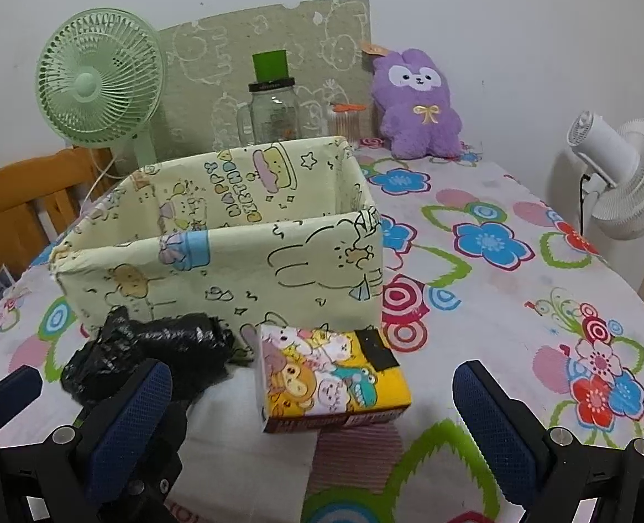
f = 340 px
**Question:** The yellow cartoon-print fabric basket at x=231, y=274 vs the spot at pixel x=219, y=73, which is nearer the lens? Format: JSON
**Answer:** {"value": "yellow cartoon-print fabric basket at x=231, y=274"}

**Question:** Estimate how far from the lens the spot at pixel x=512, y=516 is. I need it in mm. Format: JSON
**Answer:** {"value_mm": 108}

**Question:** How far does the purple plush at x=417, y=107 lie from the point of view of this shot? I need it in mm. Format: JSON
**Answer:** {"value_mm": 474}

**Question:** Please compute the straight-line distance between the yellow cartoon box at x=330, y=378 and the white soft pack at x=247, y=456. I need it in mm. Format: JSON
**Answer:** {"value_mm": 53}

**Question:** need distance the spot at pixel x=279, y=310 to the purple plush at x=417, y=107
I need it in mm. Format: JSON
**Answer:** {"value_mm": 429}

**Question:** The flowered tablecloth at x=507, y=285 and the yellow cartoon box at x=330, y=378: which of them is farther from the lens? Format: JSON
**Answer:** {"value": "flowered tablecloth"}

**Question:** How far from the camera would you say the white soft pack at x=247, y=456 is? I need it in mm. Format: JSON
**Answer:** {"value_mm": 132}

